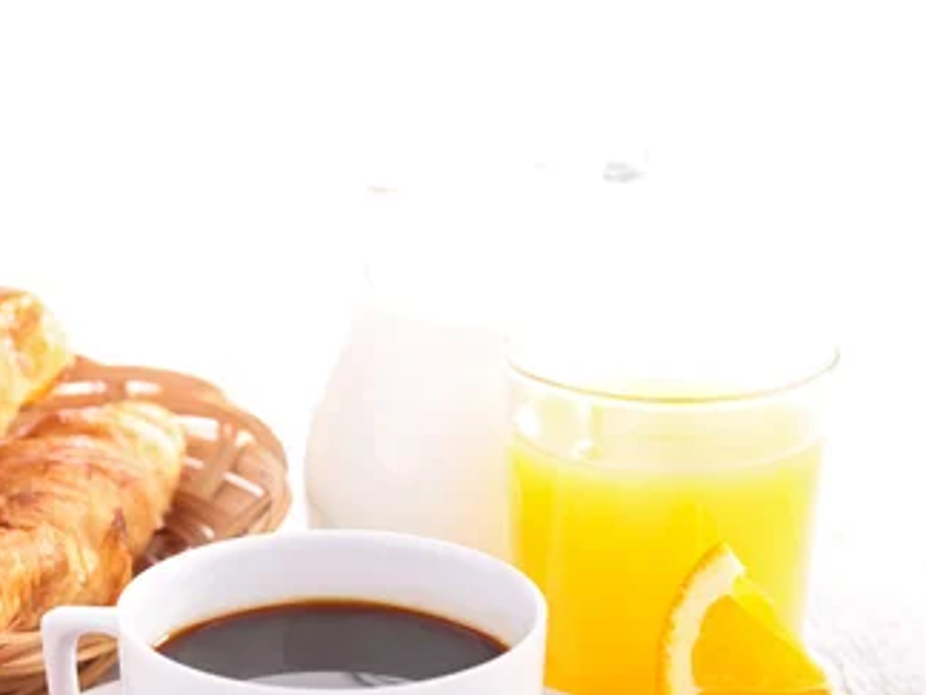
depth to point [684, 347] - 30 inches
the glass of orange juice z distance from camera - 28 inches
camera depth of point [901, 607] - 33 inches
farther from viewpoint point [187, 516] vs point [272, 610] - Point [187, 516]
